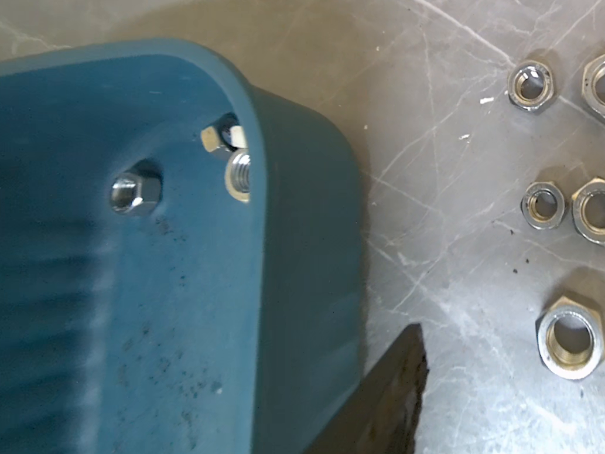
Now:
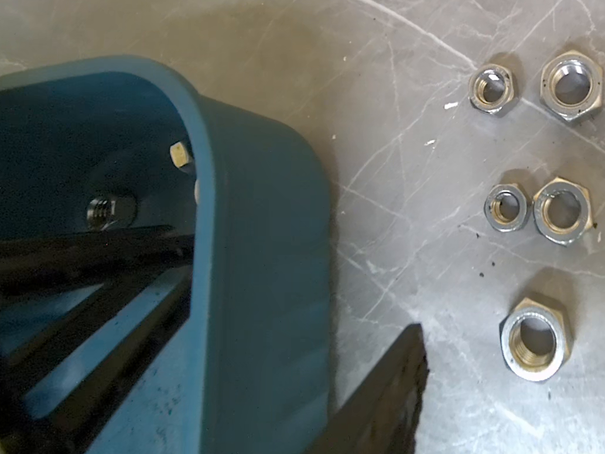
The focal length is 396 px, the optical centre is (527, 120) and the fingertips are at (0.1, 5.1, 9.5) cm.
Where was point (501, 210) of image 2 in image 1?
[537, 207]
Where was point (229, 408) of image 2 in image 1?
[276, 398]
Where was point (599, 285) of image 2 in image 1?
out of view
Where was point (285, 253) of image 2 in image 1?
[325, 244]
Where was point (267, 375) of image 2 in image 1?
[309, 365]
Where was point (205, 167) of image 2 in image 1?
[257, 157]
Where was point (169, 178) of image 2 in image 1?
[197, 162]
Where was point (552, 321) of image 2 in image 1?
[590, 321]
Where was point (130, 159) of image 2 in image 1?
[156, 140]
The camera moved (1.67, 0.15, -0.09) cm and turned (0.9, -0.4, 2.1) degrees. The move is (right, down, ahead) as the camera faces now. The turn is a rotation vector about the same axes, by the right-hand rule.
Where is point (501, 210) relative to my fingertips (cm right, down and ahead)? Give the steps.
Match in image 1: (537, 207)
Lens distortion: small
Without the rotation = (537, 207) rotated by (-0.9, 0.4, -2.1) degrees = (543, 213)
Parallax in x = 543 − 501 = 42 px
Pixels from centre = 543 − 527 = 16 px
Depth = (focal length × move right − pixels from centre × move ahead) / parallax = (396 × 1.67 − 16 × (-0.09)) / 42 = (661.32 − (-1.44)) / 42 = 662.76 / 42 = 15.8 cm
Right of the camera ≈ -1.0 cm
Down from the camera ≈ 3.3 cm
Offset = (right, down, depth) − fingertips = (-1.0, 3.3, 15.8) − (0.1, 5.1, 9.5) = (-1.1, -1.8, 6.3) cm
Between the fingers? no
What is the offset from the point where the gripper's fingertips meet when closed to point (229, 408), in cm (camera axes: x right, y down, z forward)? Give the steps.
Match in image 1: (276, 398)
Lens distortion: small
Without the rotation = (276, 398) rotated by (-0.9, 0.4, -2.1) degrees = (288, 415)
Parallax in x = 288 − 229 = 59 px
Pixels from centre = 288 − 527 = -239 px
Depth = (focal length × move right − pixels from centre × move ahead) / parallax = (396 × 1.67 − (-239) × (-0.09)) / 59 = (661.32 − 21.51) / 59 = 639.81 / 59 = 10.8 cm
Right of the camera ≈ -8.2 cm
Down from the camera ≈ 7.3 cm
Offset = (right, down, depth) − fingertips = (-8.2, 7.3, 10.8) − (0.1, 5.1, 9.5) = (-8.3, 2.2, 1.3) cm
Between the fingers? no
